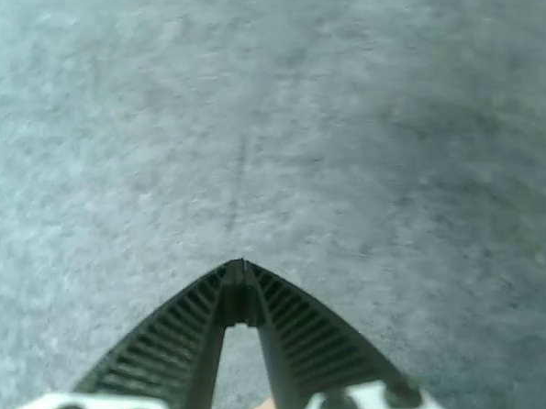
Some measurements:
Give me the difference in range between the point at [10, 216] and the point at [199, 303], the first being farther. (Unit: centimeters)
16.8

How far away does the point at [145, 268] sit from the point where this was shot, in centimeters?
27.1

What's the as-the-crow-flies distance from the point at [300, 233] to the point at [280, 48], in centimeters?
11.5

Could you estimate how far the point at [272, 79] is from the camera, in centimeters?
25.7

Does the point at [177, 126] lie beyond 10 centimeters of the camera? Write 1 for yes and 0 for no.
1

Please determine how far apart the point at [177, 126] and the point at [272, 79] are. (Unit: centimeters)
6.7

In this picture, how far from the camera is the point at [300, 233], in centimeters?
26.0

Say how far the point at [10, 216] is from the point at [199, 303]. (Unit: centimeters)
23.1

